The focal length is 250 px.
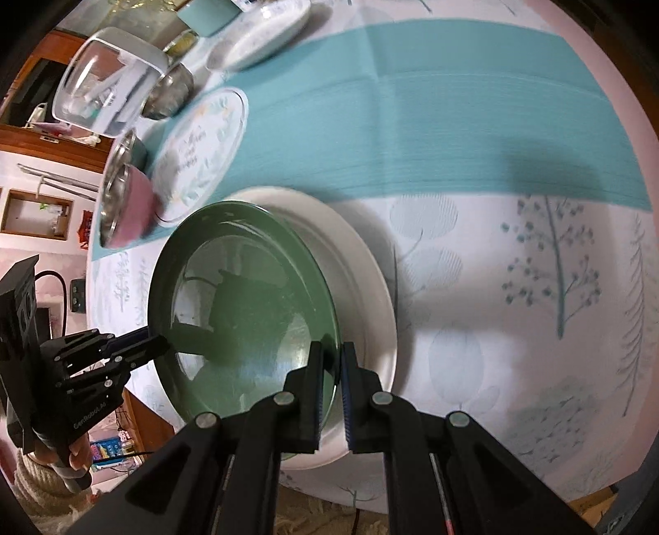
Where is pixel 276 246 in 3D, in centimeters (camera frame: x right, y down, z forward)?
(-3.1, -2.1, 14.1)

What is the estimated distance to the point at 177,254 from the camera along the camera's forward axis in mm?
176

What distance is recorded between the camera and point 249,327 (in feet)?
0.510

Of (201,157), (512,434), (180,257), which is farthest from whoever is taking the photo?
(201,157)

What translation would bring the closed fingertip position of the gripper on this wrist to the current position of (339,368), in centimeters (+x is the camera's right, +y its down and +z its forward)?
(0.3, 0.3, -1.7)

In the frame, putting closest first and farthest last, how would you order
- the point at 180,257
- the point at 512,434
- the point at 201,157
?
the point at 512,434 → the point at 180,257 → the point at 201,157

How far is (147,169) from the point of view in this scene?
31.0 centimetres

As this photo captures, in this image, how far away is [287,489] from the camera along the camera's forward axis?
186 mm

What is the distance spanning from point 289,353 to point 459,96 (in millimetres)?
223

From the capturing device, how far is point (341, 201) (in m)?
0.172

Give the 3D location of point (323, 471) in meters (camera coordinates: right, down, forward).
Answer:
(-0.007, 0.158, 0.169)

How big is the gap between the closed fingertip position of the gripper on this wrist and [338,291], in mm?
41

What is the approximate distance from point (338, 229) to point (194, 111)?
32.5 cm

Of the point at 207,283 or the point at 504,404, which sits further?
the point at 207,283

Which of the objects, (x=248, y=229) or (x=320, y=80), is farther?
(x=320, y=80)

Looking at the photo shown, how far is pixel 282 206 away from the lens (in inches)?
6.62

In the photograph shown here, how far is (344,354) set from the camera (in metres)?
0.108

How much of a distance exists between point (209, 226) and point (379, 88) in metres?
0.177

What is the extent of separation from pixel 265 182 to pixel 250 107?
0.374 feet

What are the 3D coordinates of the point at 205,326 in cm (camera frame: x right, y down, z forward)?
(-9.5, 3.3, 17.3)

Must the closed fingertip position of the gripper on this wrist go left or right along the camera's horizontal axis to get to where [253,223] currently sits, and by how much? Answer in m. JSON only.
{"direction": "left", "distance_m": 0.048}

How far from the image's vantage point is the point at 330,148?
0.177 m

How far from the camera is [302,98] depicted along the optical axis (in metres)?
0.191

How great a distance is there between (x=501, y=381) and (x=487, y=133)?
6.64 inches

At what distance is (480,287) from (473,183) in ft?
0.223

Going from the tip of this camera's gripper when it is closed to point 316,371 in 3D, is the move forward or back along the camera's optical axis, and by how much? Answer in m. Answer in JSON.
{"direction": "back", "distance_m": 0.033}

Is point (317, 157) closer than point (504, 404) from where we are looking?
No
